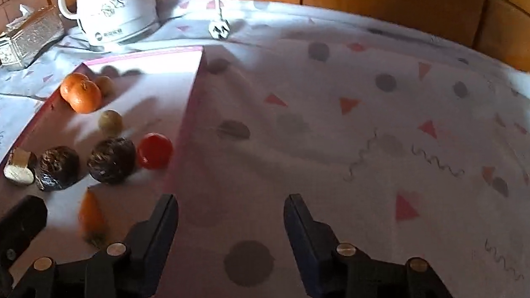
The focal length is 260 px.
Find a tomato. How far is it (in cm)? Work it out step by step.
Pixel: (155, 151)
Opposite edges: (155, 132), (155, 170)
Size in pixels = 170 − 132 = 38 px
Physical size ≈ 2.9 cm
Depth = focal length × physical size ÷ size in pixels = 260 × 2.9 ÷ 38 = 19.8 cm
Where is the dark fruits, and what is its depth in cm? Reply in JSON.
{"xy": [111, 154], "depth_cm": 18.7}
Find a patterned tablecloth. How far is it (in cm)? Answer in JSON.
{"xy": [384, 139], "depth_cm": 22.2}
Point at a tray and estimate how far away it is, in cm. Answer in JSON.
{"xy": [190, 106], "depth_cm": 22.6}
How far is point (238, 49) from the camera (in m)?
0.329
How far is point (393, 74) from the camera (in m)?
0.292
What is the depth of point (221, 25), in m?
0.380
